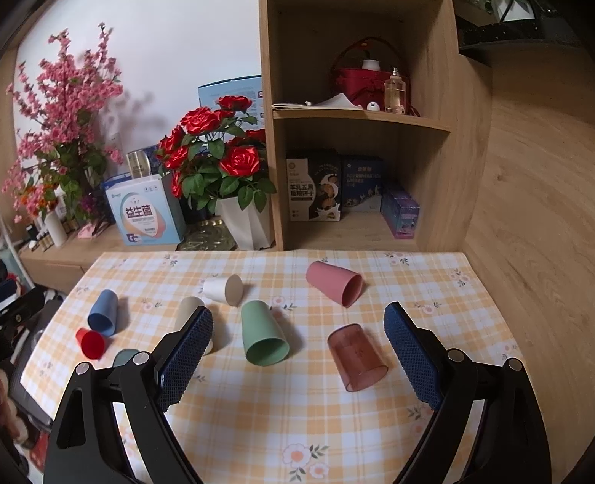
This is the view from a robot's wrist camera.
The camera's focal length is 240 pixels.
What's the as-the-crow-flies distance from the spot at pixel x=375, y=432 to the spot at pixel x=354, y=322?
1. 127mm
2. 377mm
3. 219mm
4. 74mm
3. 219mm
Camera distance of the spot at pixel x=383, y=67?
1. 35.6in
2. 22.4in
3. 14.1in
2. 22.4in
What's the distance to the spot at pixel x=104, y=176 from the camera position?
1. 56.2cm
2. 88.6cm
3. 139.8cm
2. 88.6cm
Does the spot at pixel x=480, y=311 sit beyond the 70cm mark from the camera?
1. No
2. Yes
1. No
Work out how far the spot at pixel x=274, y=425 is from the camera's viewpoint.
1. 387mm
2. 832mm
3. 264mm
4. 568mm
3. 264mm
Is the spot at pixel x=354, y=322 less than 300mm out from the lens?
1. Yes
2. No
2. No
